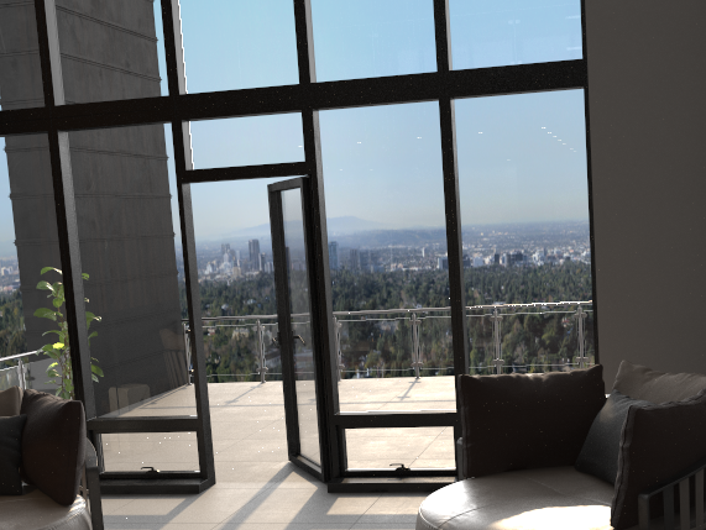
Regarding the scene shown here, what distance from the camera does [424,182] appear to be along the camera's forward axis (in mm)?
6682

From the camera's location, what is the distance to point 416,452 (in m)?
6.76

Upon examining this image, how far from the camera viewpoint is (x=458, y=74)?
21.3 feet

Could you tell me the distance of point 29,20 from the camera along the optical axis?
7333 mm

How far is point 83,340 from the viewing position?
7.30 metres

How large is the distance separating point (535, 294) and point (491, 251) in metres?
0.38

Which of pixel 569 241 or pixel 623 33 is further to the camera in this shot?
pixel 569 241

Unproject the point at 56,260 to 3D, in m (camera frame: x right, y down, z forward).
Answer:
(-1.96, -0.02, 7.38)

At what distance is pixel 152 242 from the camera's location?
23.6 ft

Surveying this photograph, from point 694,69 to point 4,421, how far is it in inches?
162

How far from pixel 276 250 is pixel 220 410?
3085mm

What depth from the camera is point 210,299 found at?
83.7 feet

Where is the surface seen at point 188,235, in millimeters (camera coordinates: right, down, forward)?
(-1042, -181, 7038)

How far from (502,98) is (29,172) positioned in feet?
10.4

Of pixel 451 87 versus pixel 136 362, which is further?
pixel 136 362

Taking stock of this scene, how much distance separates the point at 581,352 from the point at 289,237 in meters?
2.14

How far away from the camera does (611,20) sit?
239 inches

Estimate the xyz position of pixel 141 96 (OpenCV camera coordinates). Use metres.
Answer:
(-1.34, -1.06, 7.15)

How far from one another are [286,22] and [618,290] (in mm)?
2625

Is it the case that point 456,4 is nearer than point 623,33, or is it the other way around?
point 623,33

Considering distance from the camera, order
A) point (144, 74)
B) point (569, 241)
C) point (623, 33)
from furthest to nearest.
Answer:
point (144, 74), point (569, 241), point (623, 33)

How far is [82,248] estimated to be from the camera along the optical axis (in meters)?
7.32

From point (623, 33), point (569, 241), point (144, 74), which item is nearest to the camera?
point (623, 33)
